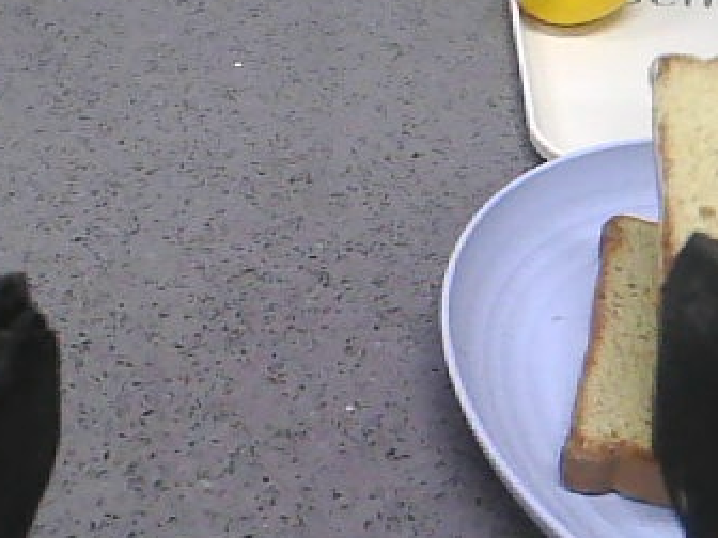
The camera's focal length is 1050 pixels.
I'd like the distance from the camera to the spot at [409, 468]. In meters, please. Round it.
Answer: 0.33 m
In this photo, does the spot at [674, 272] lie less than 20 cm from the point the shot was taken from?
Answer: Yes
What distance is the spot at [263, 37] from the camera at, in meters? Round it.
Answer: 0.53 m
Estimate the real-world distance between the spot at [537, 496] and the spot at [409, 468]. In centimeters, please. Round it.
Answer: 5 cm
